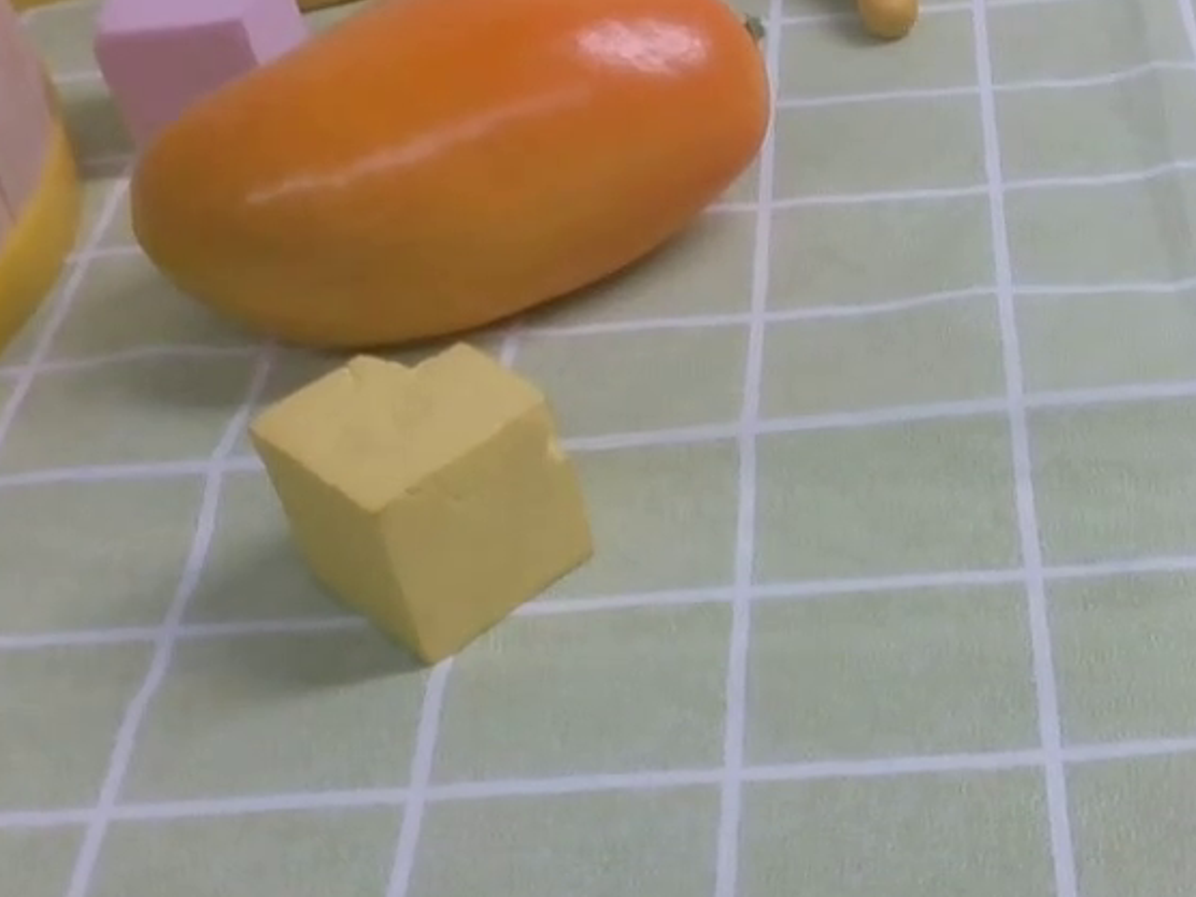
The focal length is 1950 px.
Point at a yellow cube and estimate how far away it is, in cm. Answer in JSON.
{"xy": [411, 450], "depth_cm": 30.9}
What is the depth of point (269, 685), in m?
0.321
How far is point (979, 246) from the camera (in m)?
0.392
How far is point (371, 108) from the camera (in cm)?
36.0
